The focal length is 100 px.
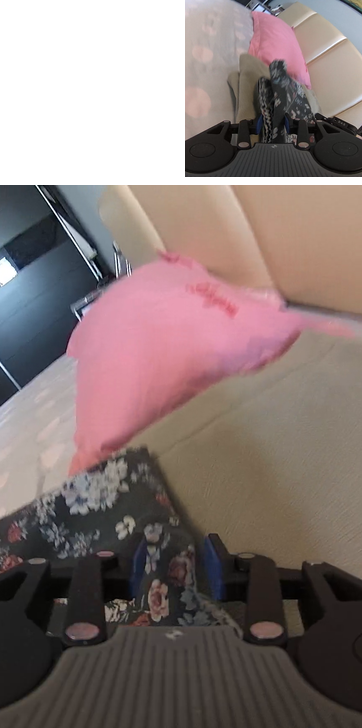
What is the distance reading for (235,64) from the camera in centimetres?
30.6

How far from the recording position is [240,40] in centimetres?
41.1

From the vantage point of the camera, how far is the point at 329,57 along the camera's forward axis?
0.687 m

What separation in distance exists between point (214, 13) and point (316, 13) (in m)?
0.971

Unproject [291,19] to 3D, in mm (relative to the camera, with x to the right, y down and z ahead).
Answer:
(215, -832, 1003)

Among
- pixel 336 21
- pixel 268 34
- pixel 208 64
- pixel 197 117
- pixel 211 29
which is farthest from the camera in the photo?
pixel 336 21

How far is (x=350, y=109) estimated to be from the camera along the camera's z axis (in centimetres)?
53.6

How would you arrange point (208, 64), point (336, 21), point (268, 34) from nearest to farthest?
point (208, 64), point (268, 34), point (336, 21)

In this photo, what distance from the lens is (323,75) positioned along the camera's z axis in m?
0.708

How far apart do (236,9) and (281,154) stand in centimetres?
96.3

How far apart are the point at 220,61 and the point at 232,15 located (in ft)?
1.559

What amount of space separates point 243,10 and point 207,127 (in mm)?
1061

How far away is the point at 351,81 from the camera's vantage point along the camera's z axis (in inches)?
21.78

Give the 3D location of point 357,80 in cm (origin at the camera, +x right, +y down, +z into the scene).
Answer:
(57.8, -5.7, 51.8)

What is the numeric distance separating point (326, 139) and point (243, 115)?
129 mm

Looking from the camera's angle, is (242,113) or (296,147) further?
(242,113)

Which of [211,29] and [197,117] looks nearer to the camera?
[197,117]

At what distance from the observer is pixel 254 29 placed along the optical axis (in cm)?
61.2

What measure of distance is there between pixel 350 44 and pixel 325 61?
27.1 centimetres

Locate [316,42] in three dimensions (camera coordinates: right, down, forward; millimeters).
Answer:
(375, -404, 775)

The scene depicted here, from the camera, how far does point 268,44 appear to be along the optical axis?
1.556 ft

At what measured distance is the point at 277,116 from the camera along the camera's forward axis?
0.132m

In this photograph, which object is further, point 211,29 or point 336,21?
point 336,21
